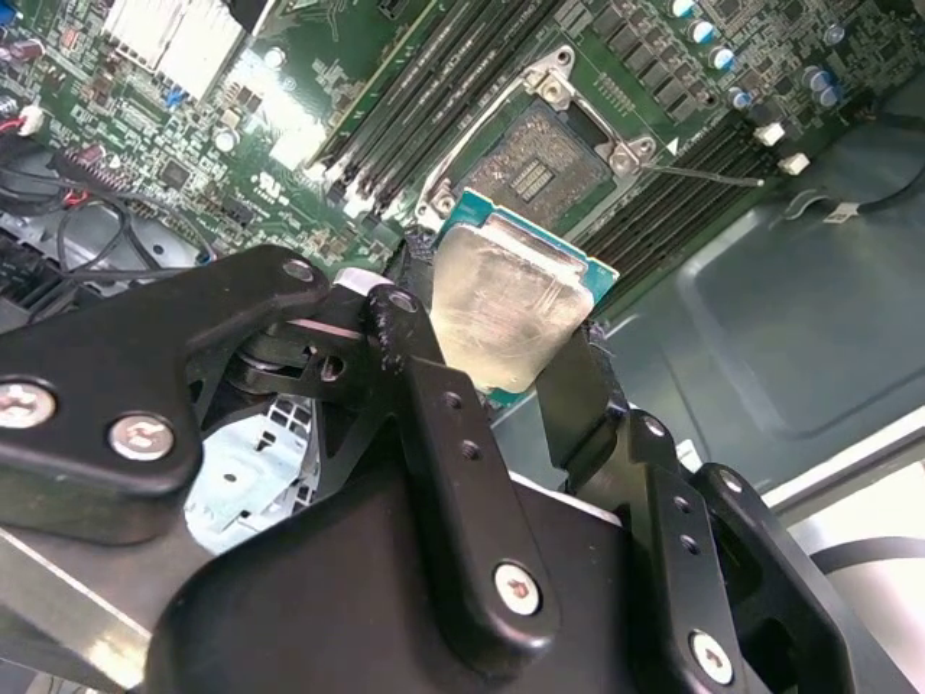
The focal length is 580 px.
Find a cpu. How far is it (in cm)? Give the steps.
Position in the image: (509, 294)
Opposite edges: (433, 264), (564, 340)
Size in pixels = sqrt((564 - 433)**2 + (340 - 264)**2) = 151 px
Physical size ~ 4.0 cm
Depth = focal length * physical size / size in pixels = 580 * 4.0 / 151 = 15.4 cm
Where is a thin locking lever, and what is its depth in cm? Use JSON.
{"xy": [704, 175], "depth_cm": 26.9}
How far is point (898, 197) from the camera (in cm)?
22.1
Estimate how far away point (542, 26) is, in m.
0.237
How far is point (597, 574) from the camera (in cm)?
8.0
